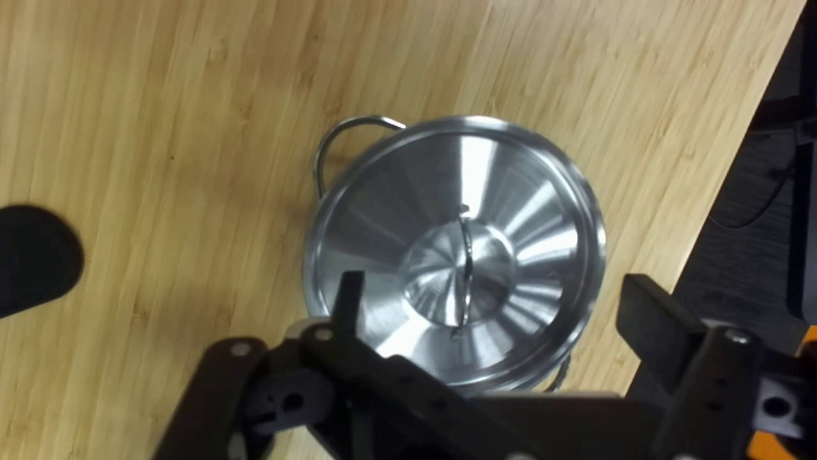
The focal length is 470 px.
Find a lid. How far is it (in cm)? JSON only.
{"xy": [433, 250], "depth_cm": 17.5}
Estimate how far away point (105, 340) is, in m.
0.235
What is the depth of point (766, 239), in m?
1.277
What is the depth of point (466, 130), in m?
0.172
